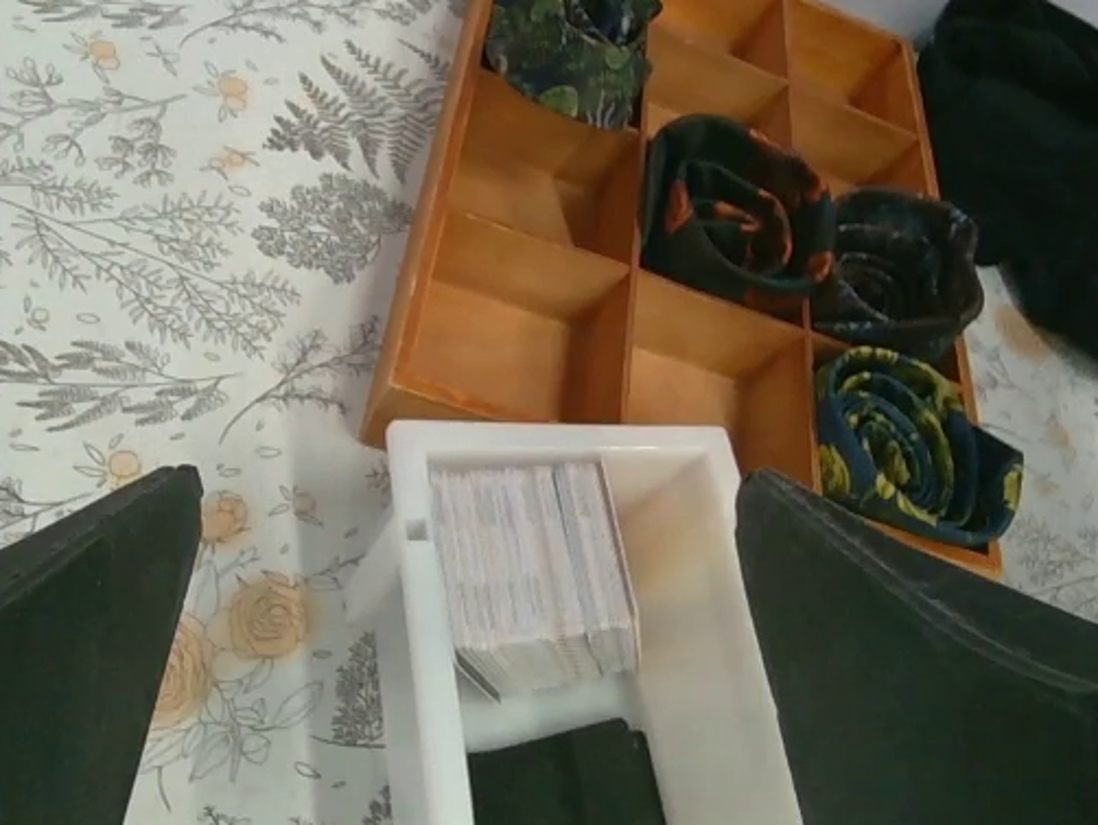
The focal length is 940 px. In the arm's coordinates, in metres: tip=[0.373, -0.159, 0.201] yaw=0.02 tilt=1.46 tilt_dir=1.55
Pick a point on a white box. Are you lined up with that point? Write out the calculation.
White box: pixel (694, 699)
Spot straight below the gripper: (277, 735)
Gap right in the picture: about 0.134 m
Gap up in the picture: about 0.014 m
Picture right, in the arm's axes = (cos(yaw), sin(yaw)) = (cos(0.02), sin(0.02)) = (1.000, 0.020)
Picture up, in the arm's axes = (-sin(yaw), cos(yaw)) = (-0.020, 1.000)
Move = gap right * picture right + gap up * picture up = 0.134 * (1.000, 0.020) + 0.014 * (-0.020, 1.000) = (0.134, 0.017) m
Target = tip + move = (0.373, -0.159) + (0.134, 0.017) = (0.507, -0.142) m
Distance to move = sqrt(0.134^2 + 0.017^2) = 0.135 m
Lined up (within 0.02 m)? 0.135 >= 0.02, so no
